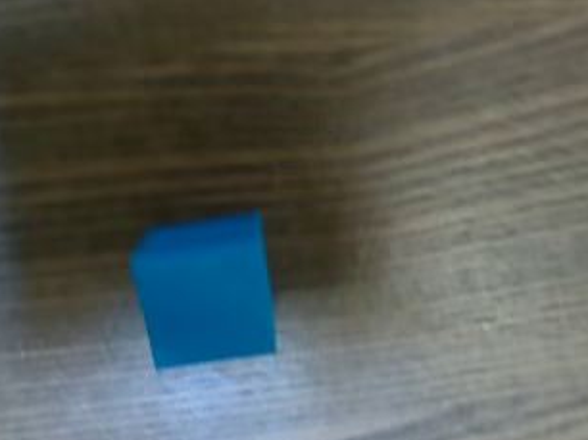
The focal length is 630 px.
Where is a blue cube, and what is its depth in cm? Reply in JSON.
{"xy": [206, 291], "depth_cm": 12.5}
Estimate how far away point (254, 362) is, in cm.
16.0
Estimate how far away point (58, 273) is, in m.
0.151
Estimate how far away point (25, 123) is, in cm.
13.9
